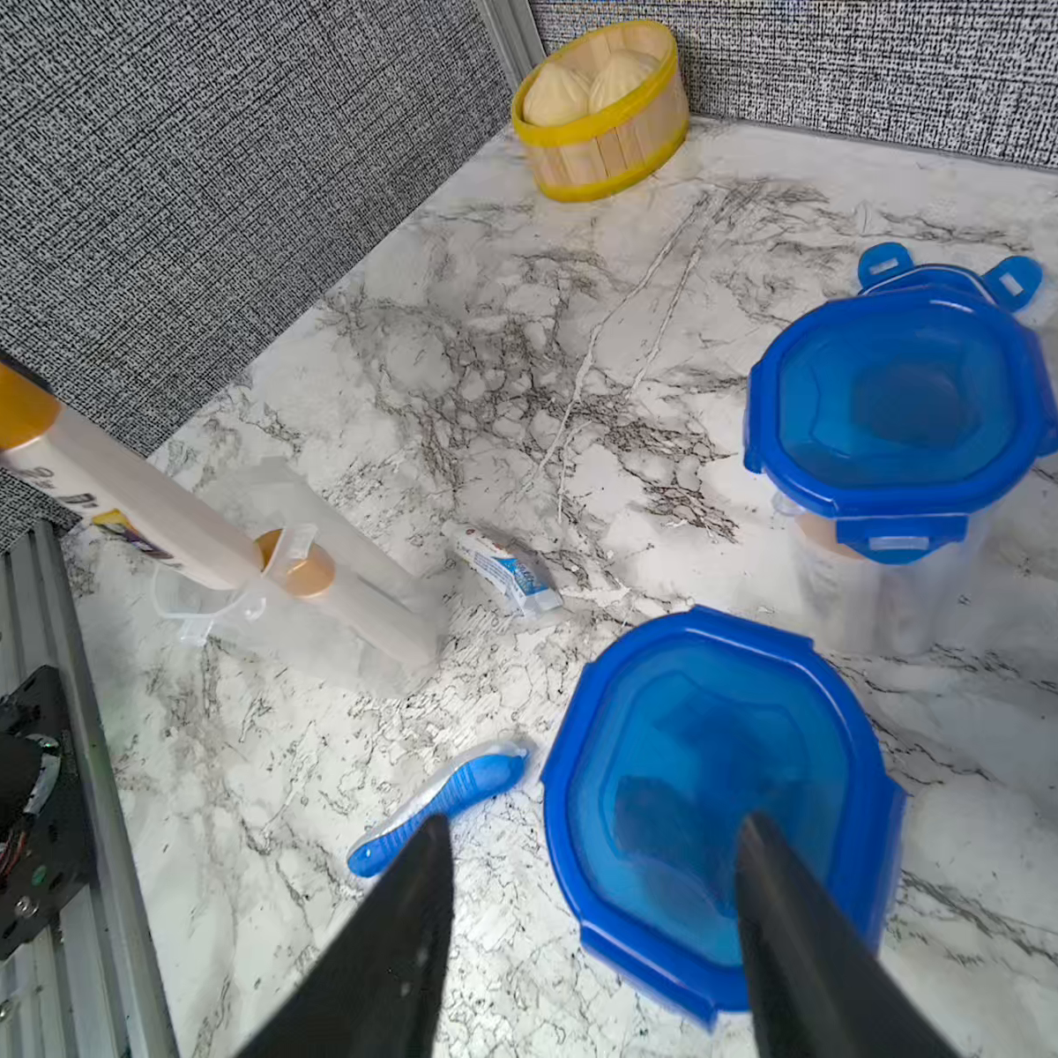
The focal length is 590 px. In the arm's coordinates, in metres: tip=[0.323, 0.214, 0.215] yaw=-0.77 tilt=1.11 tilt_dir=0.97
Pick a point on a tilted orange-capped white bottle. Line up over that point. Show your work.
Tilted orange-capped white bottle: at (139, 495)
Spot straight below the gripper: (680, 888)
Gap right in the picture ≈ -0.185 m
Gap up in the picture ≈ 0.117 m
Picture right, in the arm's axes = (cos(yaw), sin(yaw)) = (cos(-0.77), sin(-0.77)) = (0.718, -0.696)
Picture up, in the arm's axes = (-sin(yaw), cos(yaw)) = (0.696, 0.718)
Move = gap right × picture right + gap up × picture up = -0.185 × (0.718, -0.696) + 0.117 × (0.696, 0.718) = (-0.051, 0.213) m
Target = tip + move = (0.323, 0.214) + (-0.051, 0.213) = (0.272, 0.427) m
Distance to move = √((-0.051)² + 0.213²) = 0.219 m
Lined up before moving (within 0.02 m)? 0.219 ≥ 0.02, so no
